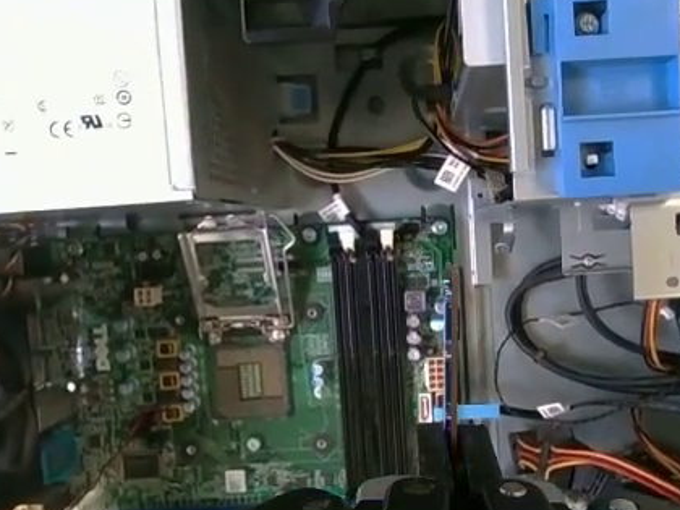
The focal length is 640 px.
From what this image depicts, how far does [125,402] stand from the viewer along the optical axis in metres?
0.38

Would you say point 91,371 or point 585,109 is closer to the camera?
point 585,109

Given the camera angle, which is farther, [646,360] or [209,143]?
[646,360]

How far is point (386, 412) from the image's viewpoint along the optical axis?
35.3 centimetres

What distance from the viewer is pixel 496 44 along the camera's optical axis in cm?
20.2

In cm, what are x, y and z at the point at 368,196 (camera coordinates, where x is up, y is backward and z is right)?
(3.3, -36.3, 1.7)

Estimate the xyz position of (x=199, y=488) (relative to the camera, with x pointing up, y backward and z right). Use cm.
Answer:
(-13.5, -37.5, -8.0)

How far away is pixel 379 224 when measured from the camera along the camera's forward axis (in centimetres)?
34.9

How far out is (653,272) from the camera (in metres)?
0.20

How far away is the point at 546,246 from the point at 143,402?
24.6 cm

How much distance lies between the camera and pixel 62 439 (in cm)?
37.5

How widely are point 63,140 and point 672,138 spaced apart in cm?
19.7

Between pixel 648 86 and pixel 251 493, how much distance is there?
0.30 meters

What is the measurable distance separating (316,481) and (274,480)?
0.079 feet

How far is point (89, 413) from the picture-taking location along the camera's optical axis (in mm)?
379

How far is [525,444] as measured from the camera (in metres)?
0.34

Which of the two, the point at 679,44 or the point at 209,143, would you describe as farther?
the point at 209,143
